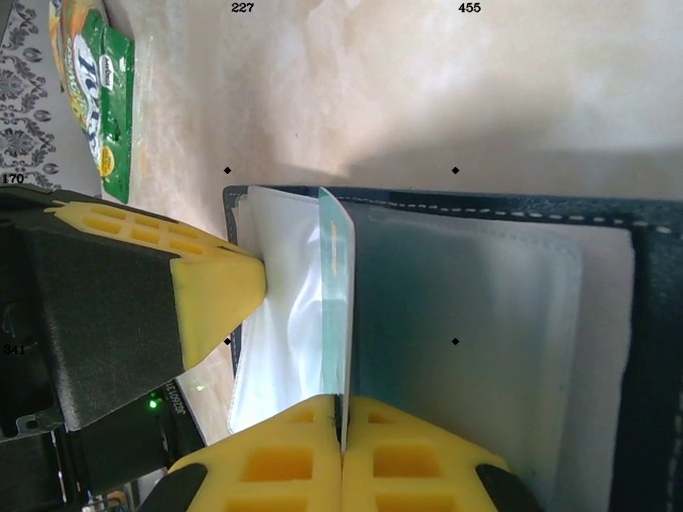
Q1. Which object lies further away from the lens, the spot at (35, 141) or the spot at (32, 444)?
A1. the spot at (35, 141)

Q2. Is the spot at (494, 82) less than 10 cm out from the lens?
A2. yes

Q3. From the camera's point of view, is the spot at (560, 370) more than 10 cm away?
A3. no

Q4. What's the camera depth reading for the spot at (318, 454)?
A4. 6.7 cm

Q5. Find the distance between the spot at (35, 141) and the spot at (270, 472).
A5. 51.7 cm

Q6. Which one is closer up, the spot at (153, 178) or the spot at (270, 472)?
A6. the spot at (270, 472)

